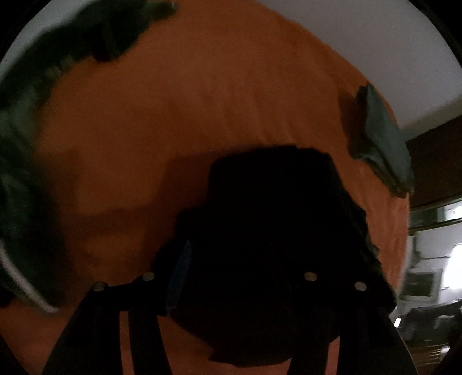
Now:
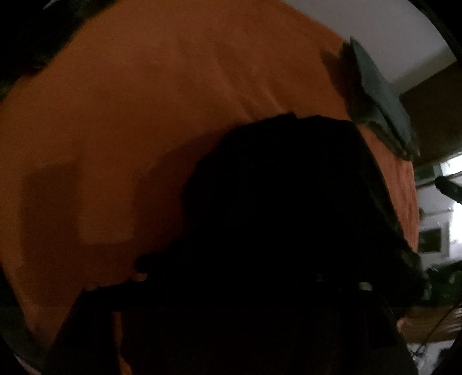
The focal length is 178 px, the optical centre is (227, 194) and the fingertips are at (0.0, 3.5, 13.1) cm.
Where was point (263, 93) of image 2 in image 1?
[281, 124]
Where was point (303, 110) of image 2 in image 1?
[310, 141]
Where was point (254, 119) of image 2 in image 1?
[270, 142]
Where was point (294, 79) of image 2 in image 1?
[308, 116]
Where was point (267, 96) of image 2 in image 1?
[283, 127]
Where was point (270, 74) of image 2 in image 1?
[290, 107]
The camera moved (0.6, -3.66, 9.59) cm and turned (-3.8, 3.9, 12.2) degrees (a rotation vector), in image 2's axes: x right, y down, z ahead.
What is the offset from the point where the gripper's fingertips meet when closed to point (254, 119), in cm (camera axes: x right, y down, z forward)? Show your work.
Match in image 1: (270, 142)
Lens distortion: small
Without the rotation = (270, 142) rotated by (3.8, -3.9, -12.2) degrees = (245, 123)
Parallax in x = 245 - 254 = -9 px, too small to triangulate
Estimated depth ~ 16.6 cm
Right of the camera ~ 2.7 cm
Down from the camera ~ -7.5 cm
Offset = (right, down, depth) - fingertips = (2.7, -7.5, 16.6) - (0.0, 3.5, 13.1) = (2.7, -11.0, 3.5) cm
Between the fingers? no
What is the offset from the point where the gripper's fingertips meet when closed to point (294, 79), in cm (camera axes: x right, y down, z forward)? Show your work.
Match in image 1: (308, 116)
Lens distortion: too large to triangulate
Estimated depth ~ 20.3 cm
Right of the camera ~ 9.6 cm
Down from the camera ~ -16.5 cm
Offset = (right, down, depth) - fingertips = (9.6, -16.5, 20.3) - (0.0, 3.5, 13.1) = (9.6, -20.0, 7.2) cm
Between the fingers? no
